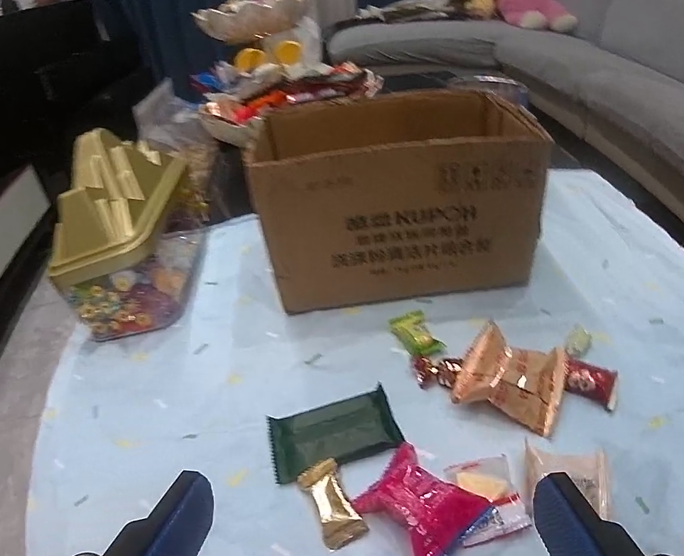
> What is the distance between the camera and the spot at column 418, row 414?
approx. 297 millimetres
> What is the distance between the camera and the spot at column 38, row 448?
approx. 311 millimetres
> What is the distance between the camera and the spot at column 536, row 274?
approx. 399 millimetres
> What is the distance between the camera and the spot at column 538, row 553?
approx. 202 millimetres
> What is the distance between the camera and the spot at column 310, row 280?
approx. 372 millimetres
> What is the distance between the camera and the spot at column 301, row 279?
approx. 370 millimetres
